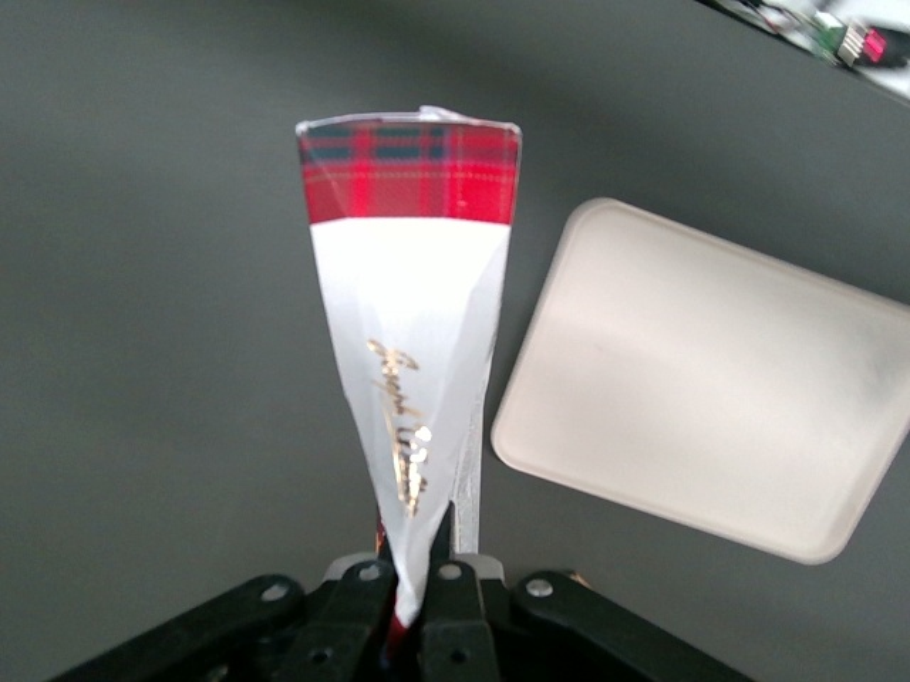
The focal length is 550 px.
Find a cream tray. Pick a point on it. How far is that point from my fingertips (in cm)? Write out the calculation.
Where the fingertips would meet: at (418, 525), depth: about 16.3 cm
Cream tray: at (710, 377), depth: about 52.4 cm
Ahead = object depth - fingertip depth = 52.4 - 16.3 = 36.1 cm
Right of the fingertips: about 25.2 cm
Down from the fingertips: about -2.5 cm
Distance = sqrt(ahead^2 + right^2 + down^2) = sqrt(36.1^2 + 25.2^2 + (-2.5)^2) = 44.1 cm
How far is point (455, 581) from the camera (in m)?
0.114
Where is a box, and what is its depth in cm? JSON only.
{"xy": [413, 328], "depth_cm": 11.6}
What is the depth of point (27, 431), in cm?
53.8
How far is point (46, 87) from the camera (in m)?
0.474
